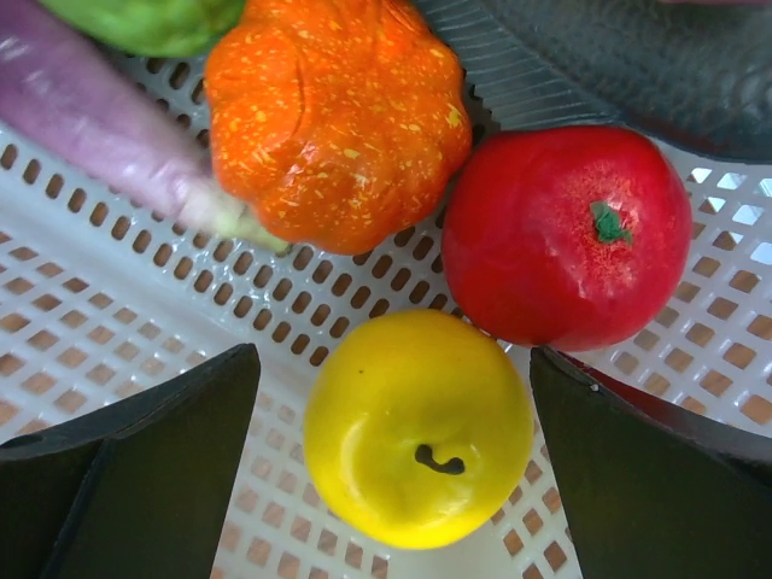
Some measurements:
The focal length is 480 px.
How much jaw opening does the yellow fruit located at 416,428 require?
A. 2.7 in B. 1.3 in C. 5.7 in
A.
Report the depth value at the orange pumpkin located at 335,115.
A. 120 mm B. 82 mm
A.
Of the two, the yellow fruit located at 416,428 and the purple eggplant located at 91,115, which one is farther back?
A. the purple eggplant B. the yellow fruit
A.
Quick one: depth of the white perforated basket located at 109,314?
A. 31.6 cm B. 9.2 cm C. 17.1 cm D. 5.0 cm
C.
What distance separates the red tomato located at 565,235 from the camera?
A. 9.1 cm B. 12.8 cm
B.
